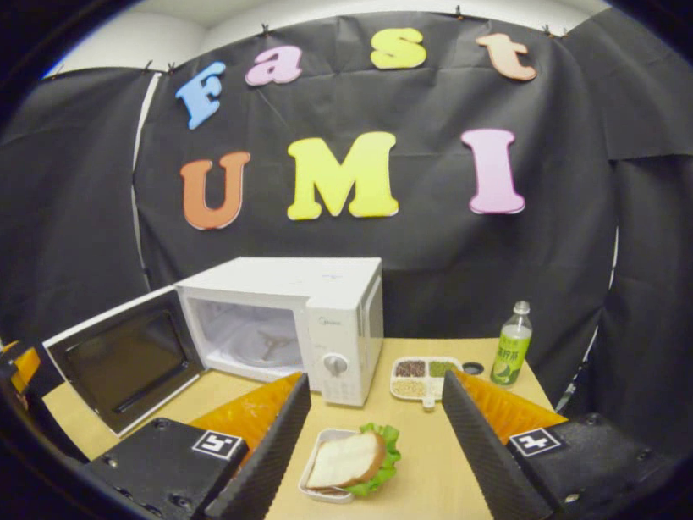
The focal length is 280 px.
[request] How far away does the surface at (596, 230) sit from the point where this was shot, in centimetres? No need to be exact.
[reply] 56cm
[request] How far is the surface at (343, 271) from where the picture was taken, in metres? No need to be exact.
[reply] 0.64m
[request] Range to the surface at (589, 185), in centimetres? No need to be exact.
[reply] 55cm
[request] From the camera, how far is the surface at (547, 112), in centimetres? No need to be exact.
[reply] 54cm
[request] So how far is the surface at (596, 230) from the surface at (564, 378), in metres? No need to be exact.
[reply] 0.62m
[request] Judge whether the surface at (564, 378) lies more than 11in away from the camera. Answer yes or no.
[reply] yes
